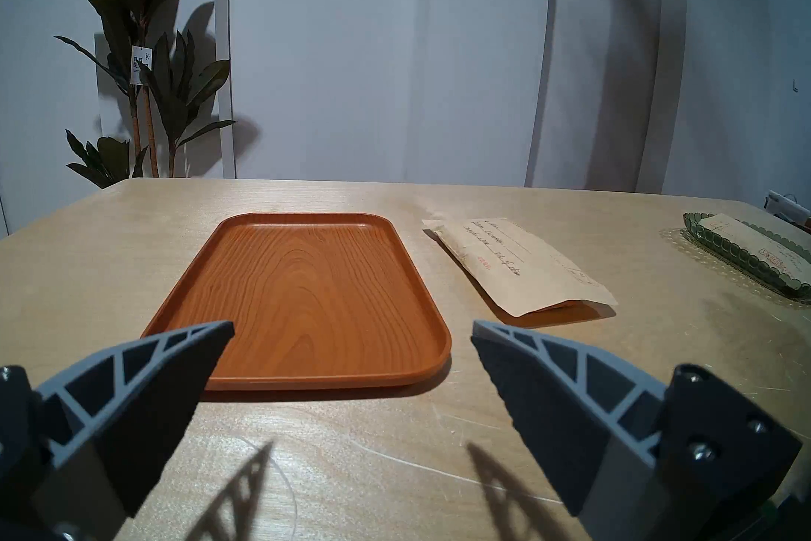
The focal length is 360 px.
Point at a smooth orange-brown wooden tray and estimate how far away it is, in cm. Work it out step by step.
Pixel: (327, 302)
Endpoints: (163, 303), (431, 299)
Span in pixels = sqrt((431 - 163)^2 + (303 - 299)^2) = 268 px
Real span: about 17.3 cm
Distance from the camera = focal length * real span / span in pixels = 360 * 17.3 / 268 = 23.2 cm
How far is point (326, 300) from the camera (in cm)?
24.5
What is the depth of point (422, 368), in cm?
17.5
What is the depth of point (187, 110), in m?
1.224
